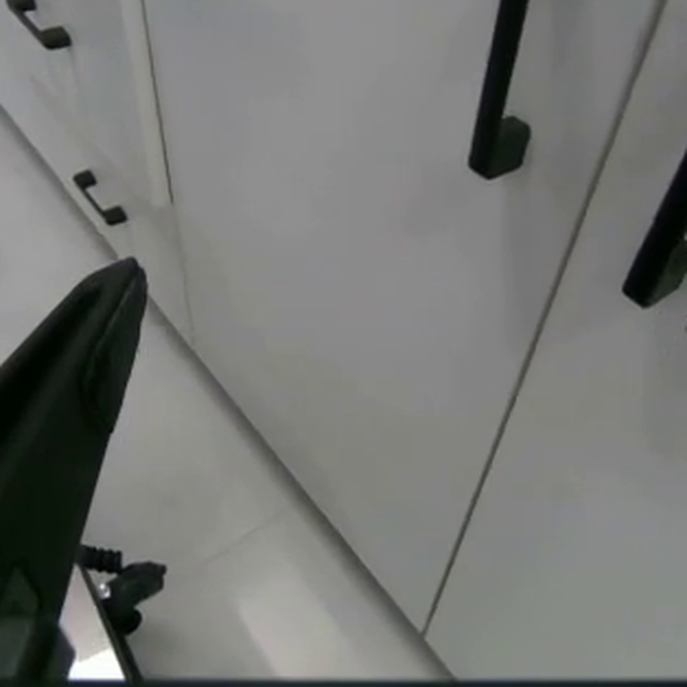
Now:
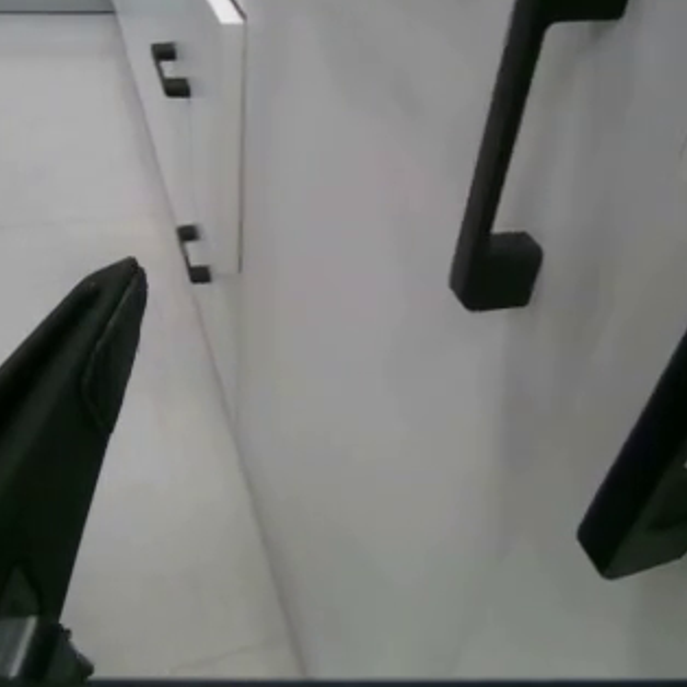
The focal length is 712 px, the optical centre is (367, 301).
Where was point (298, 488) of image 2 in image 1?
[289, 373]
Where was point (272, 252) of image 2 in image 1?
[216, 175]
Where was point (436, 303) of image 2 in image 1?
[438, 180]
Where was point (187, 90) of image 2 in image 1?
[66, 39]
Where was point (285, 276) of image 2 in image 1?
[240, 194]
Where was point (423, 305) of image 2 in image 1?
[424, 184]
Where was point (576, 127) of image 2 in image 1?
[556, 37]
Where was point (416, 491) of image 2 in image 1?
[437, 327]
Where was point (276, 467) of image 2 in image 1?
[255, 364]
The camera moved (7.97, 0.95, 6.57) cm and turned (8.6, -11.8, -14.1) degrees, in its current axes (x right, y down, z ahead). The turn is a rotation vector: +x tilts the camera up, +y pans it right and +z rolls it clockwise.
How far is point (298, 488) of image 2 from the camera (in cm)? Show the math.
Match in image 1: (289, 373)
Lens distortion: small
Without the rotation = (289, 373) rotated by (-8.6, 11.8, 14.1) degrees = (406, 479)
Shift in x = 406 - 298 = 108 px
Pixels from centre = 406 - 367 = 39 px
Depth = (focal length × move right - pixels from centre × move ahead) / shift = (712 × 7.97 - 39 × 6.57) / 108 = (5674.64 - 256.23) / 108 = 5418.41 / 108 = 50.2 cm
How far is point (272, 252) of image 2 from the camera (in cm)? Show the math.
Match in image 1: (216, 175)
Lens distortion: small
Without the rotation = (216, 175) rotated by (-8.6, 11.8, 14.1) degrees = (386, 270)
Shift in x = 386 - 272 = 114 px
Pixels from centre = 386 - 367 = 19 px
Depth = (focal length × move right - pixels from centre × move ahead) / shift = (712 × 7.97 - 19 × 6.57) / 114 = (5674.64 - 124.83) / 114 = 5549.81 / 114 = 48.7 cm
